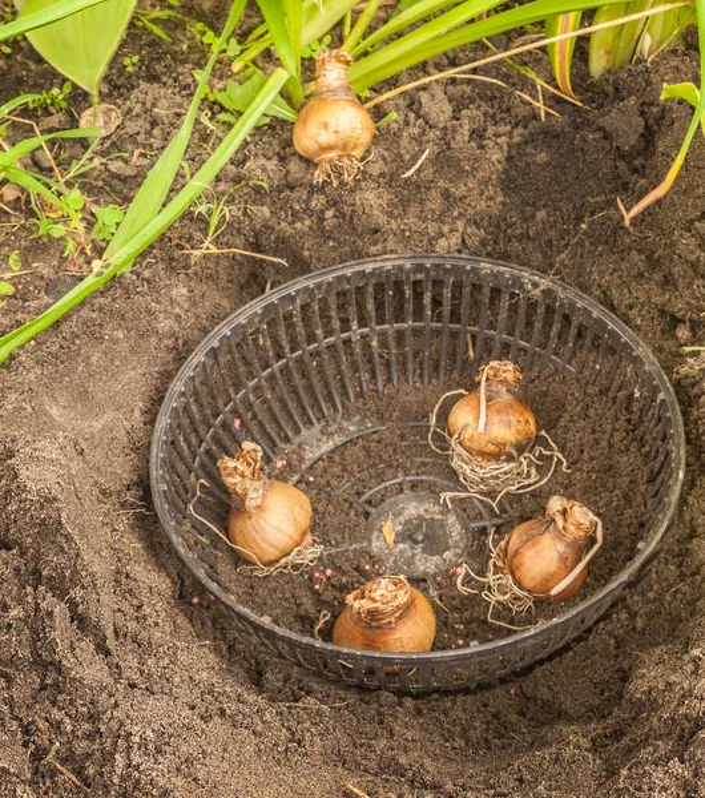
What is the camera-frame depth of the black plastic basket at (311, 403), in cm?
127.9
